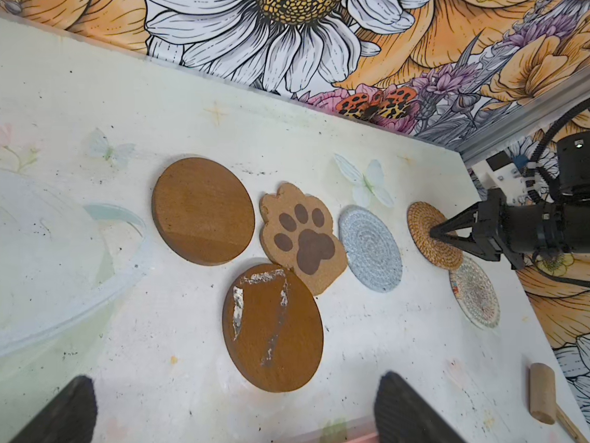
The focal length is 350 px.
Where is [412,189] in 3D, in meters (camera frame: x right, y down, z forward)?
(0.189, -0.053, 0.623)

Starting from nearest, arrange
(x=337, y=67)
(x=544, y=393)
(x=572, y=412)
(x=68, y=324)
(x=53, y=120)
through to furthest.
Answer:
1. (x=68, y=324)
2. (x=53, y=120)
3. (x=337, y=67)
4. (x=544, y=393)
5. (x=572, y=412)

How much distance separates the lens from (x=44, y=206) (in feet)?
0.837

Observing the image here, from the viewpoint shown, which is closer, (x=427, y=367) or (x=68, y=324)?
(x=68, y=324)

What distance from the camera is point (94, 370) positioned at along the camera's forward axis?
0.790 ft

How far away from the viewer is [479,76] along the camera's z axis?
24.67 inches

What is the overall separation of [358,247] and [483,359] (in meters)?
0.239

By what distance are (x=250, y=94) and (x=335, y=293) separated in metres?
0.267

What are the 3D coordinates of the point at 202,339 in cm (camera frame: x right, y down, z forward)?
(-8.2, 9.6, 30.2)

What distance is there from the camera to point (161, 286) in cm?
29.4

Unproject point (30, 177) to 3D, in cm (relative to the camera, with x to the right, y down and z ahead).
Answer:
(-21.8, -3.3, 25.6)

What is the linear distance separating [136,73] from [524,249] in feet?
1.679

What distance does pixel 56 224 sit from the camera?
0.256 meters

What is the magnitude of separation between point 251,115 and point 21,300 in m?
0.326

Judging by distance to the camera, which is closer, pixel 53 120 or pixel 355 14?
pixel 53 120

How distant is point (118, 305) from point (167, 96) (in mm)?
230

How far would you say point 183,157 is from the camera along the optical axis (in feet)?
1.191

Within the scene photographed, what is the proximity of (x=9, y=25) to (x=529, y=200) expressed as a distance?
651 millimetres

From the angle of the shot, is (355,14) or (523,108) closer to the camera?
(355,14)

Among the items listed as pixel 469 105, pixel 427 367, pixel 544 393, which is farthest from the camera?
pixel 469 105

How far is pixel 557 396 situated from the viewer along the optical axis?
2.017ft

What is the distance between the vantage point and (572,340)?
717 millimetres

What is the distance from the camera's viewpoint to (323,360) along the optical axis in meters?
0.376
